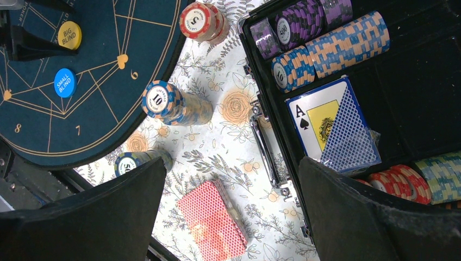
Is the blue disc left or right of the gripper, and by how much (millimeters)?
Estimate: 287 millimeters left.
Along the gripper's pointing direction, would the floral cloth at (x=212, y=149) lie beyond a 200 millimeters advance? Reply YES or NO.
NO
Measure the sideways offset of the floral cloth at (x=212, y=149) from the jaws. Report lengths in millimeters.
Roughly 27 millimeters left.
